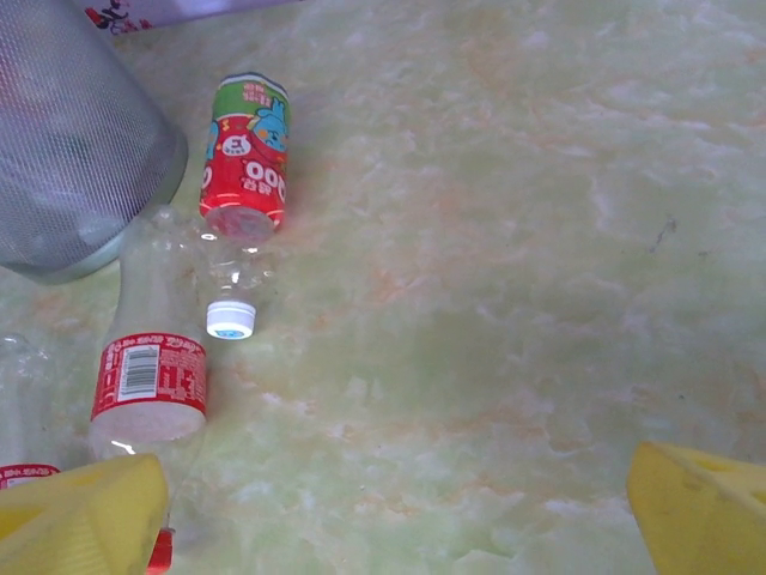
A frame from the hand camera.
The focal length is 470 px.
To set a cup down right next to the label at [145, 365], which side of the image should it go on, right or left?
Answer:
Left
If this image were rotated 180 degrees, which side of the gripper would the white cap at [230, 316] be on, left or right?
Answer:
Right
